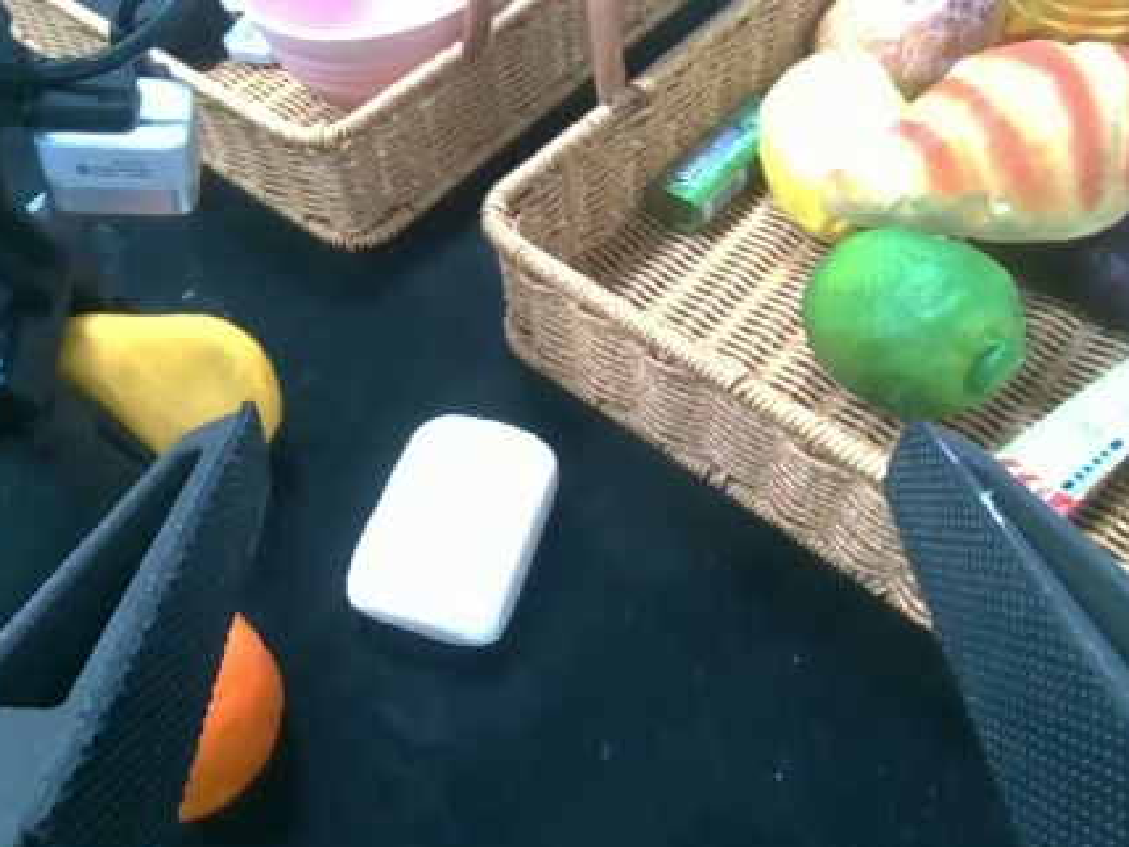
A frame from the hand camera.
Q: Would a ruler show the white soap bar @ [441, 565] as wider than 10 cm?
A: nope
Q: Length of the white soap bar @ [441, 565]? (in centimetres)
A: 9 cm
